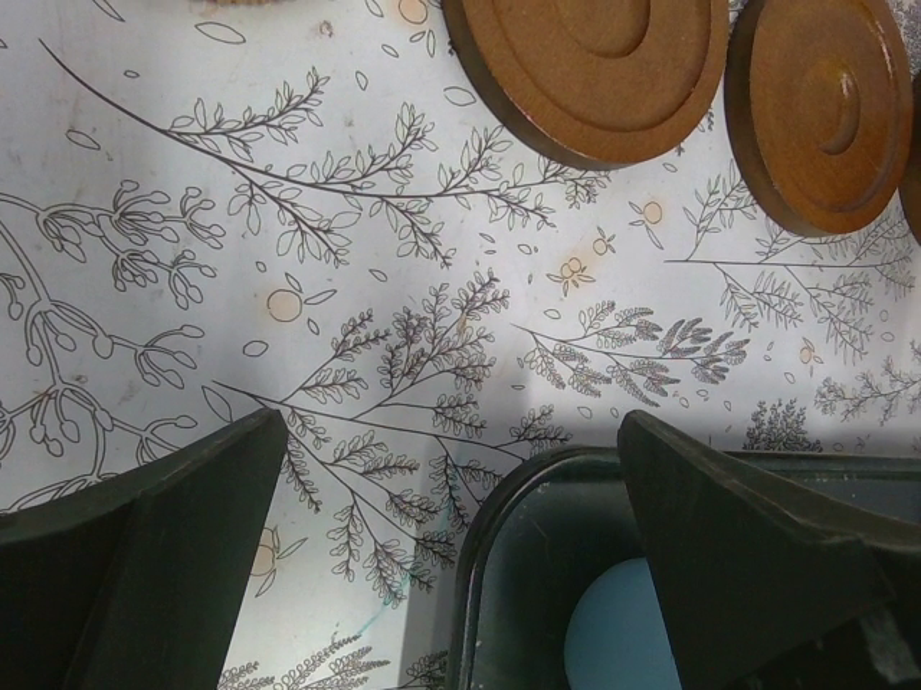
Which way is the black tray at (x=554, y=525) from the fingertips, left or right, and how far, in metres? right 0.035
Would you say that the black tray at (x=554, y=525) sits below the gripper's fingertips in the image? yes
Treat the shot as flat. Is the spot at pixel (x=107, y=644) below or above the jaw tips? below
